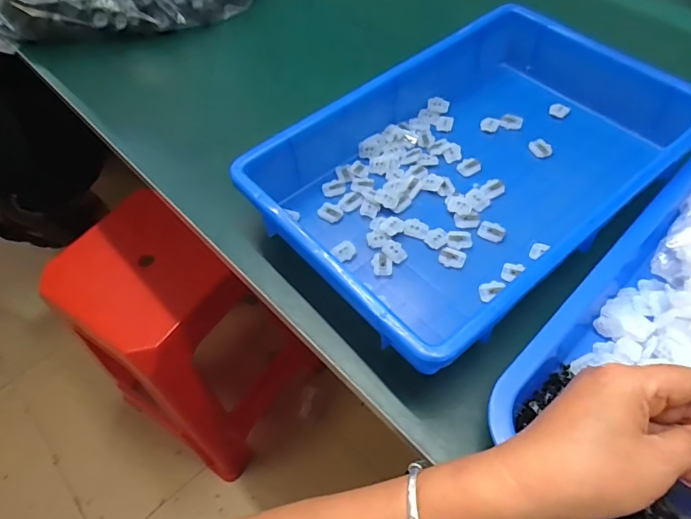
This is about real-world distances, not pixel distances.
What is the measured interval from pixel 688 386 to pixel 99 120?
0.61 m

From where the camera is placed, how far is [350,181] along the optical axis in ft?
1.55

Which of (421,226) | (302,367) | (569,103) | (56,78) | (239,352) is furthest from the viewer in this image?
(239,352)

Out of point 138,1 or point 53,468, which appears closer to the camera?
point 138,1

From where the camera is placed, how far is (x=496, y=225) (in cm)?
42.5

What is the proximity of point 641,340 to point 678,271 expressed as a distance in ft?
0.22

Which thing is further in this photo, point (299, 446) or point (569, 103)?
point (299, 446)

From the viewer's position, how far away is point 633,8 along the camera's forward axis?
624 mm

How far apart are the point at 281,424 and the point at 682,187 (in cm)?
87.5

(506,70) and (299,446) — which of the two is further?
(299,446)

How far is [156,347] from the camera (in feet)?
2.31

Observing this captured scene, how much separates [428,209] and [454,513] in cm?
27.0

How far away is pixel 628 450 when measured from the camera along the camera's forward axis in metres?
0.23

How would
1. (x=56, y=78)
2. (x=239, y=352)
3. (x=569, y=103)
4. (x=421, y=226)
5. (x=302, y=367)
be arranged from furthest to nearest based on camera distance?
(x=239, y=352) → (x=302, y=367) → (x=56, y=78) → (x=569, y=103) → (x=421, y=226)

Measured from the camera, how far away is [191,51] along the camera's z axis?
652mm

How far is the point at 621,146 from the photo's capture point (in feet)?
1.56

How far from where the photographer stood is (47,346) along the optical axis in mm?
1302

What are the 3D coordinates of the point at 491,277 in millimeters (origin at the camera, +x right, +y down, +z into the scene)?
(122, 16, 397)

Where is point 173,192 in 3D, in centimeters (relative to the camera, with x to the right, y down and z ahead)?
(-17.2, -6.6, 49.8)

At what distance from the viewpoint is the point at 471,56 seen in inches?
21.18

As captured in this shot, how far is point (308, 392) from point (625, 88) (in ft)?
2.68

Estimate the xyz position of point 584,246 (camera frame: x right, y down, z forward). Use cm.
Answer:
(20.0, -1.0, 39.8)

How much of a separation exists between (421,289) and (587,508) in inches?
8.30
